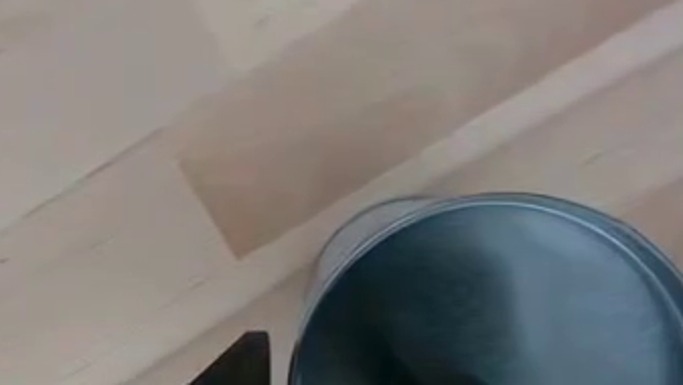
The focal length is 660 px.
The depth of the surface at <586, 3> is 0.199 m.
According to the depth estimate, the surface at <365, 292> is 0.102 m from the camera.
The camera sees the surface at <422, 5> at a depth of 0.197 m.
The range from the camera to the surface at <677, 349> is 0.104 m.
